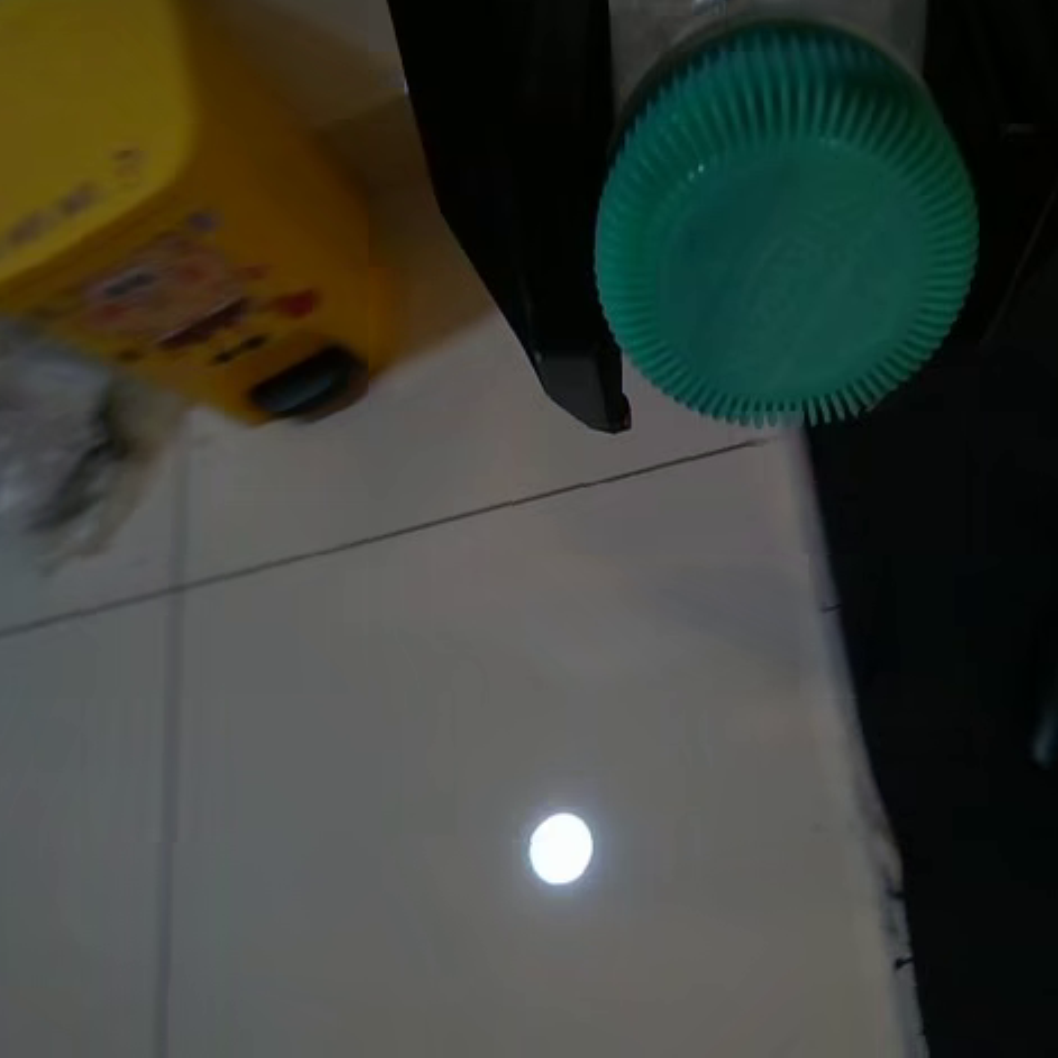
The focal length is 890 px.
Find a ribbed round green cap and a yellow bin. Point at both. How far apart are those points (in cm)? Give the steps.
Ribbed round green cap: at (787, 221), depth ≈ 6.4 cm
Yellow bin: at (140, 205), depth ≈ 46.5 cm
Difference in the image plane ≈ 31.9 cm
Depth difference = 46.5 − 6.4 = 40.1 cm
Total distance = √(difference in the image plane² + depth difference²) = √(31.9² + 40.1²) = 51.2 cm
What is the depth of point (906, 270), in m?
0.068
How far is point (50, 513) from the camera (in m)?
0.733
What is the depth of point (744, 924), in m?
0.493
